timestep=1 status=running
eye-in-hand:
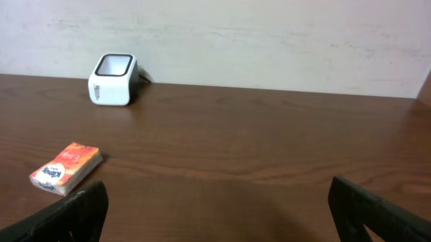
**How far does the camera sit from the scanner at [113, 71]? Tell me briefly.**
Around 49.8 centimetres.

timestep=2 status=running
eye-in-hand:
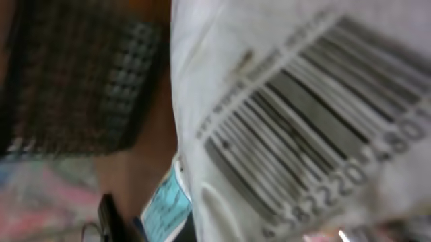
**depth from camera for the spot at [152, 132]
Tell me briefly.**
Close to 50.6 centimetres.

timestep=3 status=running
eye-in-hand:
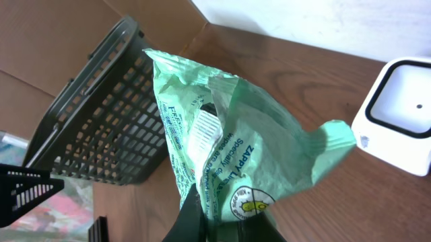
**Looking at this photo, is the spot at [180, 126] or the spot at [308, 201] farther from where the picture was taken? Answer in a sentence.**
I think the spot at [308, 201].

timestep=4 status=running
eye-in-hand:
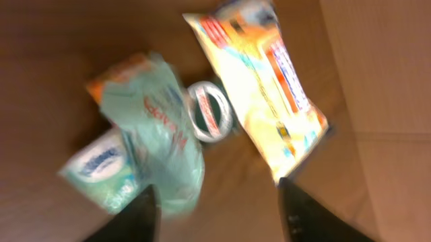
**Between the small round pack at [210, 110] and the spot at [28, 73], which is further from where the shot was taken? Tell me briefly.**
Looks like the small round pack at [210, 110].

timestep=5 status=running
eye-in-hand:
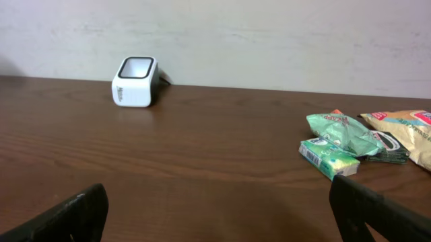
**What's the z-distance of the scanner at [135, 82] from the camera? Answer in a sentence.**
Its depth is about 48.2 centimetres.

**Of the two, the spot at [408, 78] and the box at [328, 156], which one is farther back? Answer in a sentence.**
That's the spot at [408, 78].

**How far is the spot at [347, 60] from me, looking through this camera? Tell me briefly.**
Estimated at 54.5 centimetres.

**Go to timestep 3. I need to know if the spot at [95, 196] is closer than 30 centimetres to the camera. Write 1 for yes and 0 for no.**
0

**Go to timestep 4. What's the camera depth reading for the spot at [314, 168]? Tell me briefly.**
Somewhere near 36.1 centimetres.

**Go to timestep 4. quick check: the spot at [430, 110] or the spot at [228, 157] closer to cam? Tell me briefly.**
Closer: the spot at [228, 157]

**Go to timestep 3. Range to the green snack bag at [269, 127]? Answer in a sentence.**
Its depth is about 6.9 centimetres.

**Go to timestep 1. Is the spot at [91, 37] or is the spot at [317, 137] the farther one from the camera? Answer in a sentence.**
It's the spot at [91, 37].

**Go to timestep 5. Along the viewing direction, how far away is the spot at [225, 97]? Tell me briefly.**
Estimated at 56.7 centimetres.

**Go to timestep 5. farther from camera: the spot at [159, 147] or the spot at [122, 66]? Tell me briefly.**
The spot at [122, 66], by depth.

